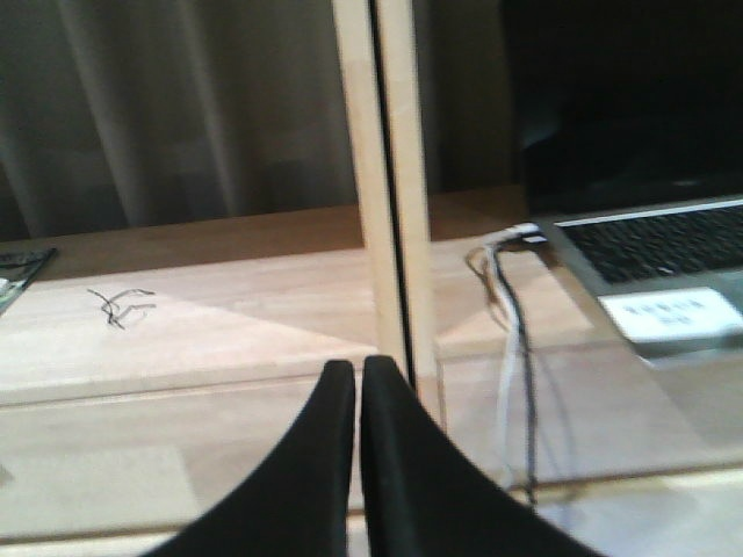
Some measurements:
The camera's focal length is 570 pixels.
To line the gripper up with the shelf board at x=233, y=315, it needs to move 99 mm left.
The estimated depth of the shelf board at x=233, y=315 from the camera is 484 mm.
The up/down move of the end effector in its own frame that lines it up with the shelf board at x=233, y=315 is 154 mm down.
